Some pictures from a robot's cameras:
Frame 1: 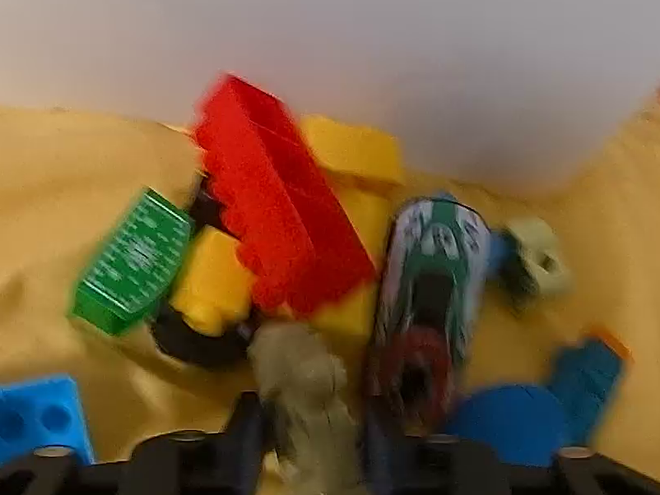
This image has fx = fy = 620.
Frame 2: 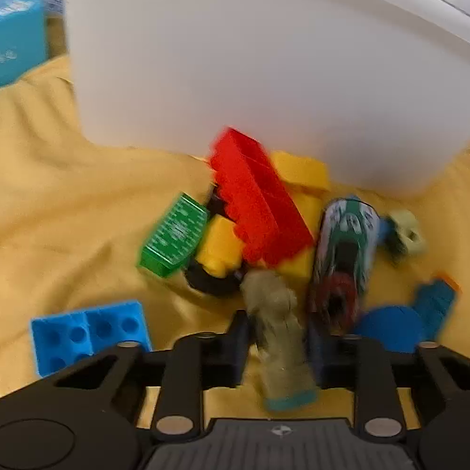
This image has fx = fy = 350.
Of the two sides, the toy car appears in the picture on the right.
